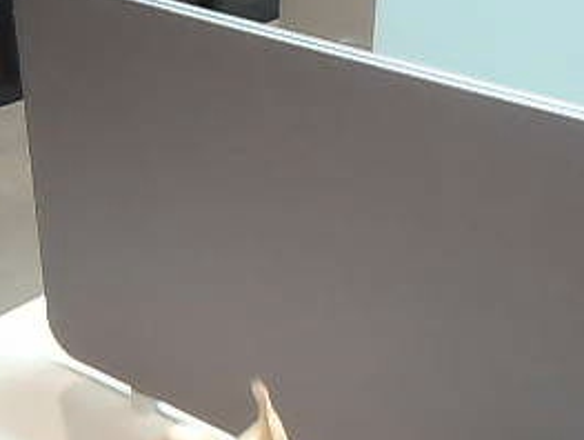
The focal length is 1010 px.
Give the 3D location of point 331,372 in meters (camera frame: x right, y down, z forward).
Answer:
(0.027, 0.104, 0.684)

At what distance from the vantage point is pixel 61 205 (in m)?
0.798

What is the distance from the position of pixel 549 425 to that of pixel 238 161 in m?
0.260

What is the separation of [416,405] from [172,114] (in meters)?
0.253

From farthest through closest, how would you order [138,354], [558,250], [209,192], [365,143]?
[138,354] → [209,192] → [365,143] → [558,250]

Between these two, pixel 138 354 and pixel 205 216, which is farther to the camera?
pixel 138 354

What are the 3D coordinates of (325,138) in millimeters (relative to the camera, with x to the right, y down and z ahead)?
(20, -49, 616)

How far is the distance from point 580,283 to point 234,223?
248mm

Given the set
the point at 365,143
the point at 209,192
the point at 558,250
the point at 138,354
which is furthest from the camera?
the point at 138,354

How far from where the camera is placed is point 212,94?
2.166ft

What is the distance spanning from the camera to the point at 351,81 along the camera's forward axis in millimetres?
590

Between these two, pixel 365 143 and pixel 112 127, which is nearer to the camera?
pixel 365 143

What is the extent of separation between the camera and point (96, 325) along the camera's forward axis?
2.714 ft

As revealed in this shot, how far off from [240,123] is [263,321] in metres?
0.143

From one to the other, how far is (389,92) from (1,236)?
2.338m

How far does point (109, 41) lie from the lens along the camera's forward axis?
0.701 m

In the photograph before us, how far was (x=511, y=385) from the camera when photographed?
594 mm

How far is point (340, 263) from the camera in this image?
644 mm

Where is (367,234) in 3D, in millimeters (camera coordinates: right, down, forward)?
(47, 9, 622)

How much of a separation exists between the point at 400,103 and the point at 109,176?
0.264m

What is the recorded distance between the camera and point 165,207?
72.5cm

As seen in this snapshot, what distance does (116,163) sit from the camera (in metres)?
0.741
